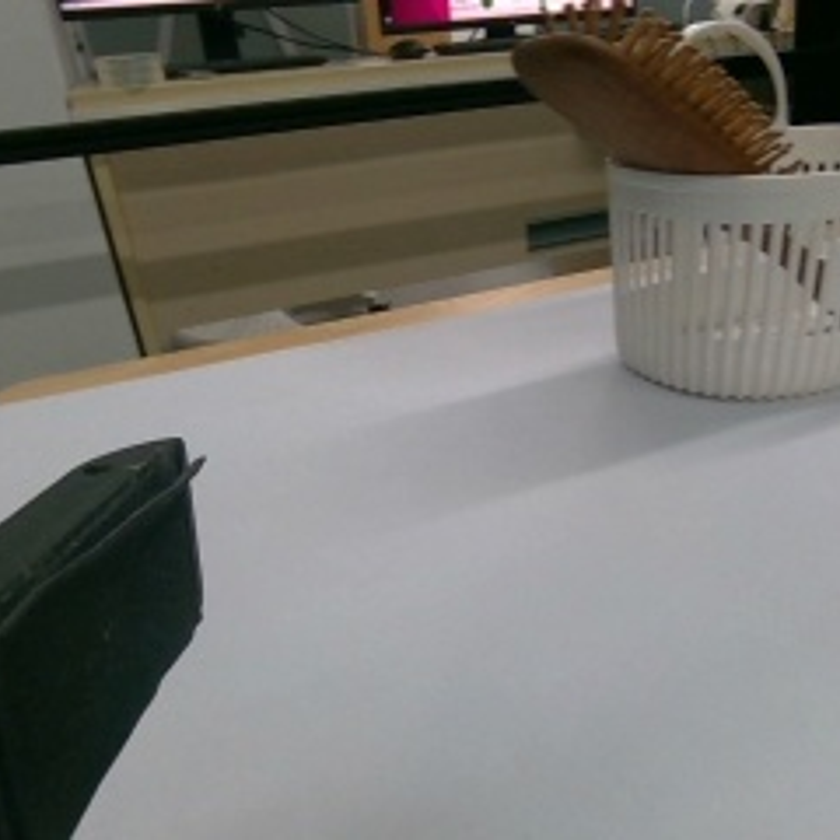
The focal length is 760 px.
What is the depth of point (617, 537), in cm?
25.9
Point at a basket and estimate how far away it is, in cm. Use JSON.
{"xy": [768, 264], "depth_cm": 30.8}
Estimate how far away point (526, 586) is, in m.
0.240
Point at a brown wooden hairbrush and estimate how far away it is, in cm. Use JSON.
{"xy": [638, 89], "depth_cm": 27.3}
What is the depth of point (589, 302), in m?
0.486
